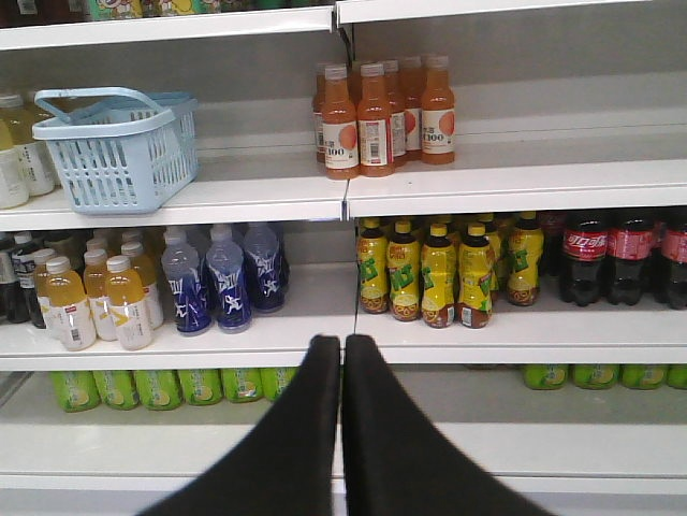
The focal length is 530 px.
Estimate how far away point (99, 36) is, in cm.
79.5
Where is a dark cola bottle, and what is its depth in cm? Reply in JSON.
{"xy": [585, 235], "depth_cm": 100.6}
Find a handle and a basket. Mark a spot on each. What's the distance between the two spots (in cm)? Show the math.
Handle: pixel (82, 91), depth: about 80.1 cm
Basket: pixel (122, 151), depth: about 82.5 cm
Offset in the image plane: about 9.9 cm
Depth offset = 82.5 - 80.1 = 2.4 cm
Distance = sqrt(offset in the image plane^2 + depth offset^2) = sqrt(9.9^2 + 2.4^2) = 10.2 cm
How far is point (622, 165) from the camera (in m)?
0.93
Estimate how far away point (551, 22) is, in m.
1.06
